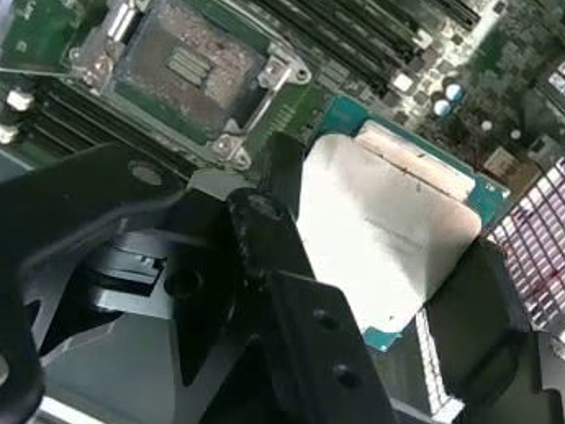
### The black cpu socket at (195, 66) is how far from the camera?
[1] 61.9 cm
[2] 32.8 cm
[2]

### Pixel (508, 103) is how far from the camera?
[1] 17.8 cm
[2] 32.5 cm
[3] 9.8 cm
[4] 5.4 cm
[2]

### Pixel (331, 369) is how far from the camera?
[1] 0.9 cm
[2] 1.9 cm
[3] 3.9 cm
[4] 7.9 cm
[4]

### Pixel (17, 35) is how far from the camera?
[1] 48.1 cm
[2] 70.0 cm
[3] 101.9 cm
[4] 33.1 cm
[4]

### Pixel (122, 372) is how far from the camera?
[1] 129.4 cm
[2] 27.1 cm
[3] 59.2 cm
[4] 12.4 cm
[2]

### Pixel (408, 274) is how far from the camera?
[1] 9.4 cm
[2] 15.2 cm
[2]

